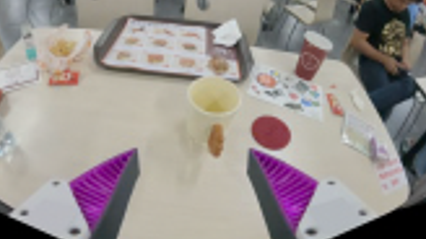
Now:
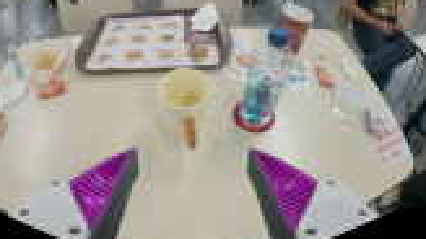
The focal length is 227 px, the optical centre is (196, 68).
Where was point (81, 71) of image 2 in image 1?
[98, 65]
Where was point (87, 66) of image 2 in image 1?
[104, 61]
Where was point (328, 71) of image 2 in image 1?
[339, 100]
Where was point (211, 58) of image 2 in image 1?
[232, 72]
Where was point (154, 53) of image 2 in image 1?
[175, 59]
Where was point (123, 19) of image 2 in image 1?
[144, 21]
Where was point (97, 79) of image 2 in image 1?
[114, 75]
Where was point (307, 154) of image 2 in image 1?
[318, 174]
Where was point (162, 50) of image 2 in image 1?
[183, 58]
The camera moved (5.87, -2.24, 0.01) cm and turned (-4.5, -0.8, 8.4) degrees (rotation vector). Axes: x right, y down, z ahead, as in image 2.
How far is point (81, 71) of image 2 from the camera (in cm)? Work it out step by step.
Match in image 1: (98, 65)
Lens distortion: too large to triangulate
Estimated depth ≈ 54.0 cm
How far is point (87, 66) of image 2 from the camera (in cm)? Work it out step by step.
Match in image 1: (104, 61)
Lens distortion: too large to triangulate
Estimated depth ≈ 56.6 cm
